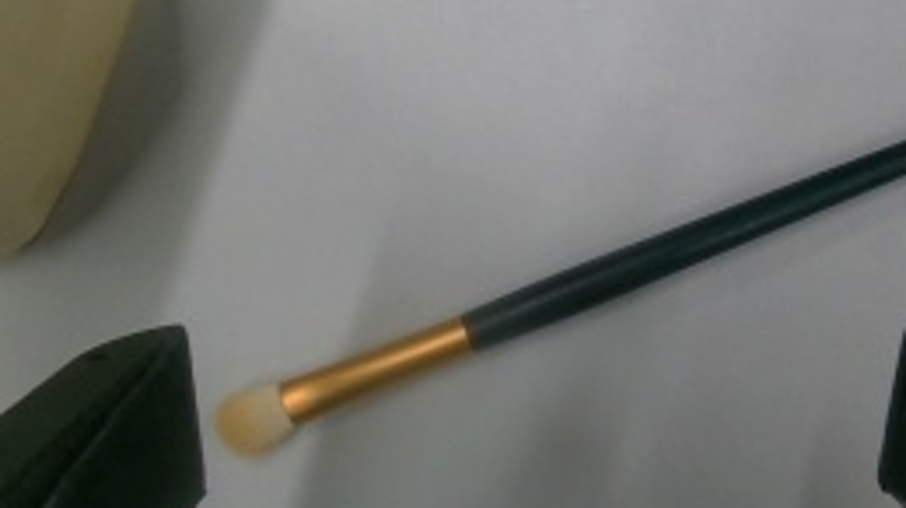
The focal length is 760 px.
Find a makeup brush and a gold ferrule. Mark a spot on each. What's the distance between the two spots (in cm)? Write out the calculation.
Makeup brush: at (260, 411), depth ≈ 14.2 cm
Gold ferrule: at (425, 348), depth ≈ 13.7 cm
Difference across the image ≈ 3.3 cm
Depth difference = 14.2 - 13.7 = 0.5 cm
Distance = √(difference across the image² + depth difference²) = √(3.3² + 0.5²) = 3.3 cm
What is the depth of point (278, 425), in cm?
14.2
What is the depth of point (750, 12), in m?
0.14
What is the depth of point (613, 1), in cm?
14.4
